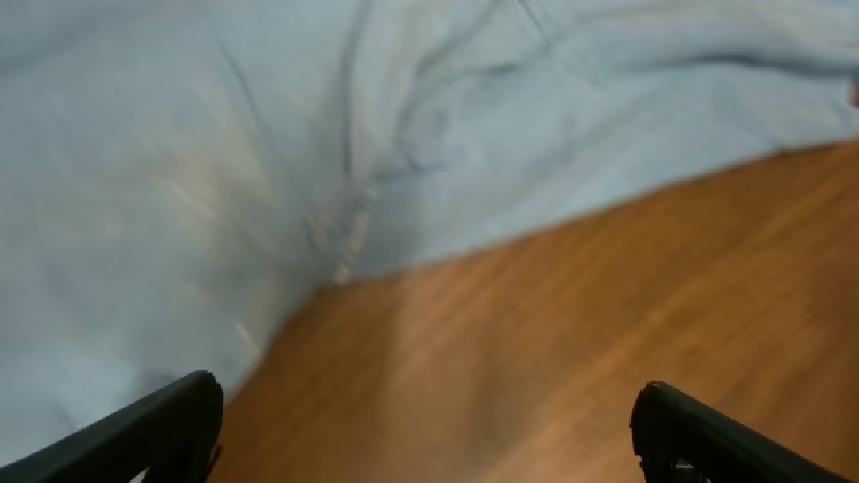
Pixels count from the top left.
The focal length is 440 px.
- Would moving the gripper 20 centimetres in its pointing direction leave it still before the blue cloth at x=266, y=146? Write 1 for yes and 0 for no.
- 0
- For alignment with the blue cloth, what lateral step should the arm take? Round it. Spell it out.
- Seven centimetres to the left
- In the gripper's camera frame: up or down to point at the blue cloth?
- Up
